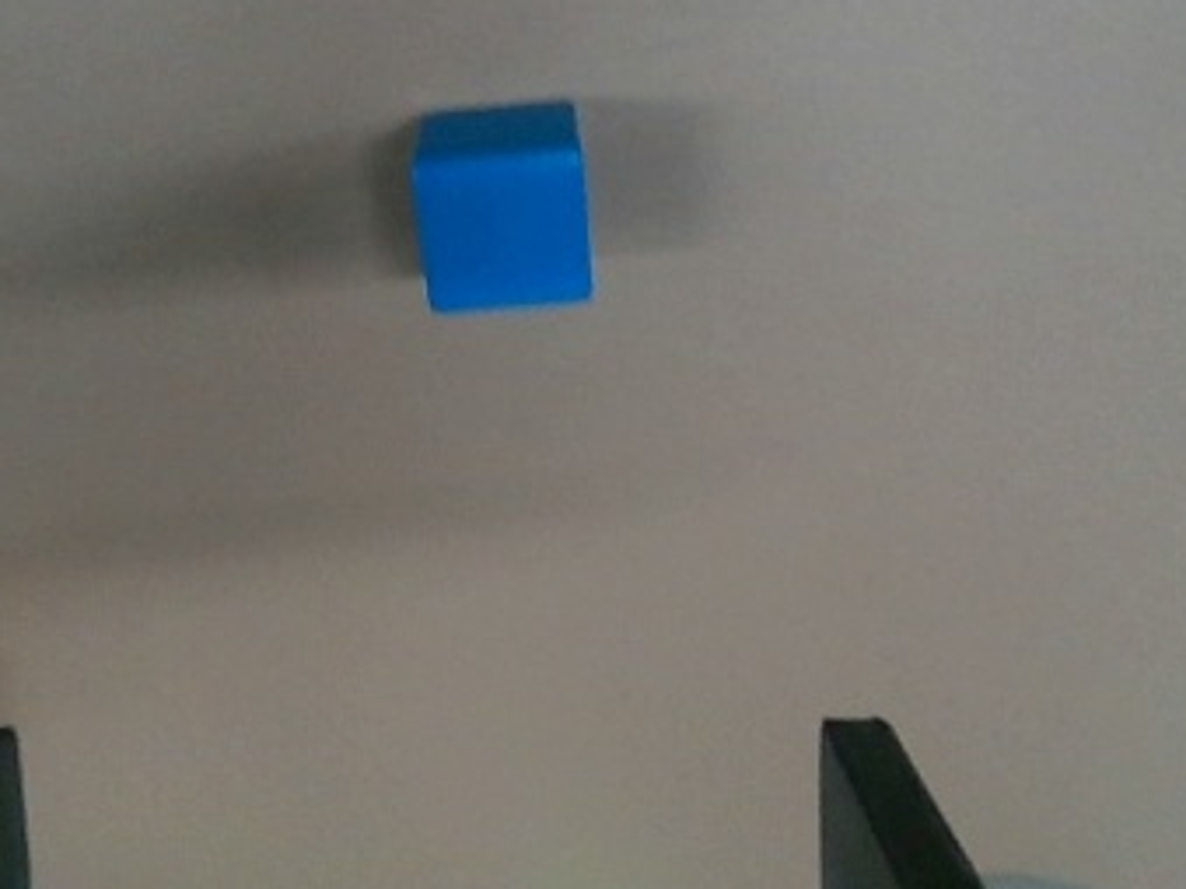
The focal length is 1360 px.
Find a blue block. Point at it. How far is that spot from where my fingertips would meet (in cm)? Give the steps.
Where the fingertips would meet: at (423, 743), depth: about 16.4 cm
Blue block: at (498, 183), depth: about 39.3 cm
Ahead = object depth - fingertip depth = 39.3 - 16.4 = 22.9 cm
Right of the fingertips: about 0.7 cm
Down from the fingertips: about -7.9 cm
Distance = sqrt(ahead^2 + right^2 + down^2) = sqrt(22.9^2 + 0.7^2 + (-7.9)^2) = 24.2 cm
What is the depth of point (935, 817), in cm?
12.4
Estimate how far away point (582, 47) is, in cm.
42.3
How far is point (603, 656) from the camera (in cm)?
51.7
